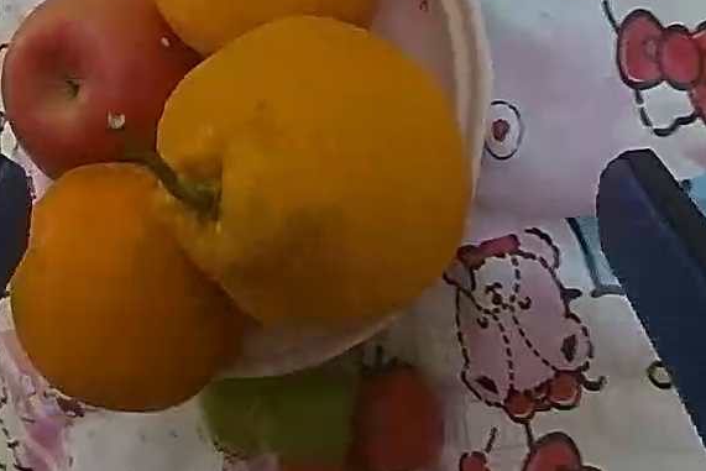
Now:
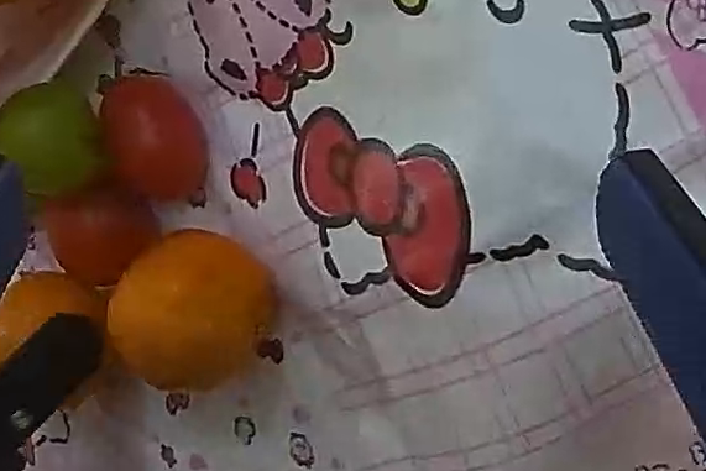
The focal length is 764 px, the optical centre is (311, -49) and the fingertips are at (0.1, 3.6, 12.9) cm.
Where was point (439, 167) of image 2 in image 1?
out of view
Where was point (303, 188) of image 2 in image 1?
out of view
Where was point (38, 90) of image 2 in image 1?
[302, 376]
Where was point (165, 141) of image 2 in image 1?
[409, 430]
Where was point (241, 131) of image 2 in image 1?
[479, 429]
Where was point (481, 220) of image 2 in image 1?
out of view
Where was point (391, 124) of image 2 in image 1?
[614, 462]
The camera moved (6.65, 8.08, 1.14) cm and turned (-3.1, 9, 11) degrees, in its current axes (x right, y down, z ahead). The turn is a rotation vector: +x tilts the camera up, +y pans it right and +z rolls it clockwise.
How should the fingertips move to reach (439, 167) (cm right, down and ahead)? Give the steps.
Same point in image 1: out of view, so can't triangulate
Depth: about 17.2 cm
Right of the camera: about 3.0 cm
Down from the camera: about 5.1 cm
From the fingertips = (right, down, depth) - fingertips = (3.0, 5.1, 17.2) - (0.1, 3.6, 12.9) = (2.9, 1.5, 4.3) cm
Would closing now pinch that exact spot? no
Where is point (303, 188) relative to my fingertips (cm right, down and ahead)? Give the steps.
Same point in image 1: out of view, so can't triangulate
Depth: about 19.1 cm
Right of the camera: about -0.2 cm
Down from the camera: about 6.1 cm
From the fingertips = (right, down, depth) - fingertips = (-0.2, 6.1, 19.1) - (0.1, 3.6, 12.9) = (-0.3, 2.5, 6.2) cm
Would closing now pinch that exact spot? no
